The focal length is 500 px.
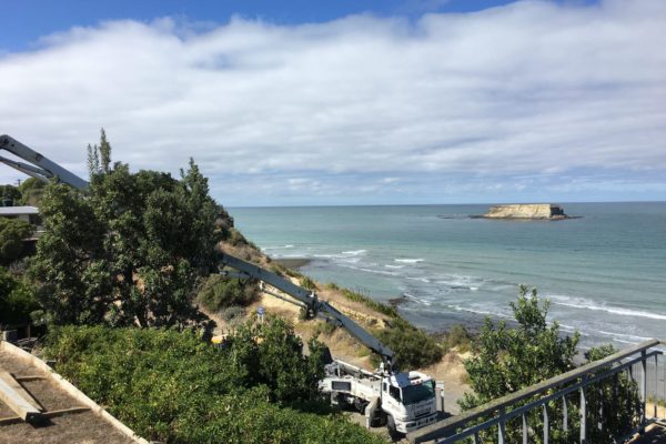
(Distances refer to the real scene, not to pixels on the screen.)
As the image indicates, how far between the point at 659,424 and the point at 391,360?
1673cm

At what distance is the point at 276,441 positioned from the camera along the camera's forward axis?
9.20 meters

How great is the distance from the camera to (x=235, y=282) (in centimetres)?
4438

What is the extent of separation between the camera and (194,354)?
560 inches

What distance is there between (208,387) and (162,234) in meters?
7.29

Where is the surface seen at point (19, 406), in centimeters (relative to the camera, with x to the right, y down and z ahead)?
(-749, 441, 1203)

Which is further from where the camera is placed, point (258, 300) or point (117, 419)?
point (258, 300)

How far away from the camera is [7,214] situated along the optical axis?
5144 centimetres

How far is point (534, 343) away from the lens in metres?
8.77

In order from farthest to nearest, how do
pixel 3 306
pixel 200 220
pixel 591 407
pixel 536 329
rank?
pixel 3 306 → pixel 200 220 → pixel 536 329 → pixel 591 407

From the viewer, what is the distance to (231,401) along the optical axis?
34.7 ft

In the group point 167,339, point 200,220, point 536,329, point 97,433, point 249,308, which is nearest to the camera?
point 536,329

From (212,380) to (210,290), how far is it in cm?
3330

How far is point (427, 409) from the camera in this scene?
19.0 meters

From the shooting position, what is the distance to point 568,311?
47219 millimetres

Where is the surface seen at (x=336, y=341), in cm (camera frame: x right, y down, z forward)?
(26, 800, 3378)

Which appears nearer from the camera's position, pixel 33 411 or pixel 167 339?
pixel 33 411

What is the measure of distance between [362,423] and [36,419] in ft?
40.7

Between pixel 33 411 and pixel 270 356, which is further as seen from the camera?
pixel 270 356

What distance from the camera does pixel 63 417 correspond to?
12.1 meters

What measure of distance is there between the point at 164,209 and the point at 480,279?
57.0 metres

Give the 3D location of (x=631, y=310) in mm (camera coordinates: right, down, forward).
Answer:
(28062, 8309, 47438)

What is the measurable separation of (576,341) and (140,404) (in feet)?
29.5
